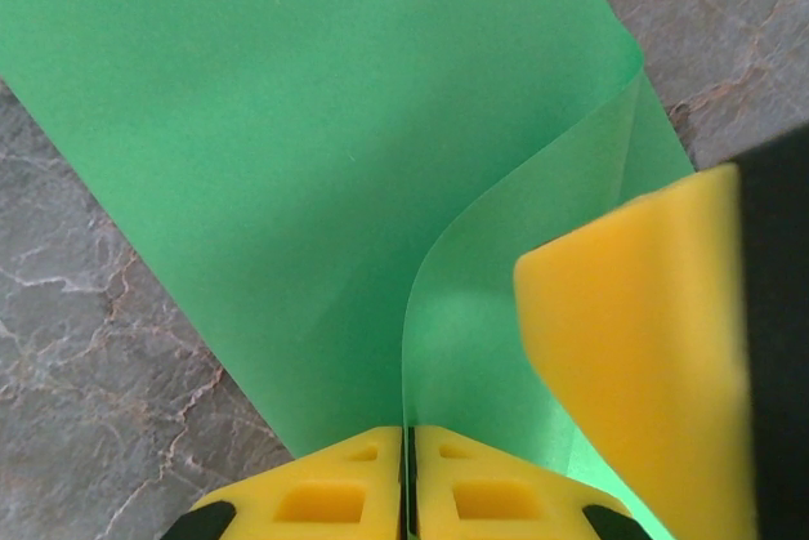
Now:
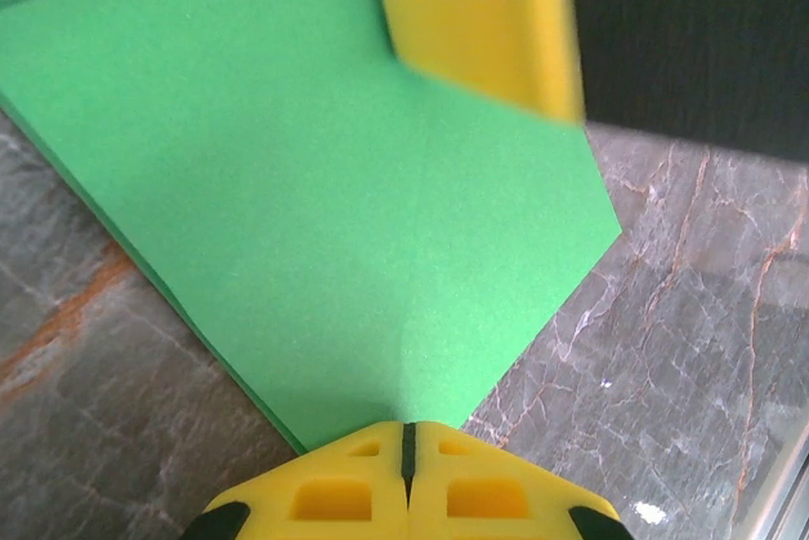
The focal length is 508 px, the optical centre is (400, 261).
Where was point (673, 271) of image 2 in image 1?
out of view
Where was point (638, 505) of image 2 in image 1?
out of view
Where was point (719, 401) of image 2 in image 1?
out of view
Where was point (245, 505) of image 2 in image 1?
on the gripper
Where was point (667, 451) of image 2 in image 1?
out of view
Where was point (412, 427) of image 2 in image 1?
on the gripper
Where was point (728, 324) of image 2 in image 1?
out of view
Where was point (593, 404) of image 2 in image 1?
out of view
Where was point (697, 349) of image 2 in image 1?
out of view
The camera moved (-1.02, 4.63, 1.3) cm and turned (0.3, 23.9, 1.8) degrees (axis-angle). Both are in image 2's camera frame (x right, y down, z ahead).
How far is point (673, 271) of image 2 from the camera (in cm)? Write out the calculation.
Match in image 1: out of view, so can't triangulate
Estimated depth ≈ 14.9 cm
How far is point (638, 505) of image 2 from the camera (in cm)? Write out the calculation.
Match in image 1: out of view, so can't triangulate
Estimated depth ≈ 14.6 cm
